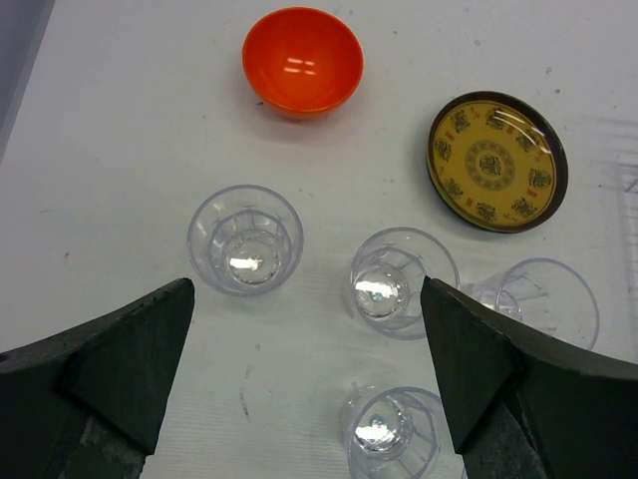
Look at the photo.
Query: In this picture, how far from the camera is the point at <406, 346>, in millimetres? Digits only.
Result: 359
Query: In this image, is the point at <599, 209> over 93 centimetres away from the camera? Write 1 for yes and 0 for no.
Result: 0
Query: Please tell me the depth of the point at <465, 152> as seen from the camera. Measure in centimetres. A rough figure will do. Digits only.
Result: 39
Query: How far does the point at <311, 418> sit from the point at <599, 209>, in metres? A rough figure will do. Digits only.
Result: 0.37
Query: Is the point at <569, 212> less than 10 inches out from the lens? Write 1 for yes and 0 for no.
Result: 0
